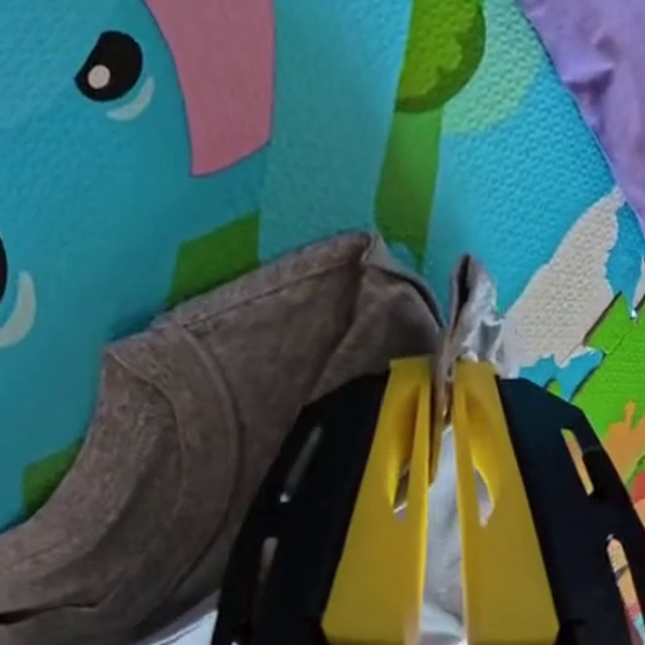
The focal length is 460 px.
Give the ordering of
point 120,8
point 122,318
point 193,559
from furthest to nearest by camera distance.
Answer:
point 193,559 > point 122,318 > point 120,8

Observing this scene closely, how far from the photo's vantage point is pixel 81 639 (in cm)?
28.6

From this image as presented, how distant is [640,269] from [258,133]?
332mm

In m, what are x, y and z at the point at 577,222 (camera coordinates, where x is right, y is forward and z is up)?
(0.187, 0.303, 0.080)

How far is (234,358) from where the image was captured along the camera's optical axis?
265 millimetres

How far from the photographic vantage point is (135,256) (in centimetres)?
24.0

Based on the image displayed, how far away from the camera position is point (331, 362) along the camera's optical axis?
273 mm

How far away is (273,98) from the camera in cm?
23.0

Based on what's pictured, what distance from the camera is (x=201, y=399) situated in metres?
0.266

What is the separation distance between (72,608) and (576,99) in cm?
50.1

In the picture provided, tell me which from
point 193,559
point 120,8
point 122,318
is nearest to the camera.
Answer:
point 120,8

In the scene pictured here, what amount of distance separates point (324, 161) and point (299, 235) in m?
0.043

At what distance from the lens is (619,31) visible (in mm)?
215

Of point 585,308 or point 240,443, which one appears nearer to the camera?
point 240,443

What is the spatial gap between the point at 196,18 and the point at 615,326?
1.270ft

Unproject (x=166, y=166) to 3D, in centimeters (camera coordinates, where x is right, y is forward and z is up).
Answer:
(-8.3, 22.9, 8.0)

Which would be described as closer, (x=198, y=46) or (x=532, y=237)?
(x=198, y=46)

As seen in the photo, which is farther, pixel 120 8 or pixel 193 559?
pixel 193 559

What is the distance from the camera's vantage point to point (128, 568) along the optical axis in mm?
285

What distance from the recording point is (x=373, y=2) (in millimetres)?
221

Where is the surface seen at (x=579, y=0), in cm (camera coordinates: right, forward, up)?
(13.4, 20.3, 19.4)

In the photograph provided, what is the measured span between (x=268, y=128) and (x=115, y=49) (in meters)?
0.090

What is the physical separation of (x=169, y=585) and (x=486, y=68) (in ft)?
1.334
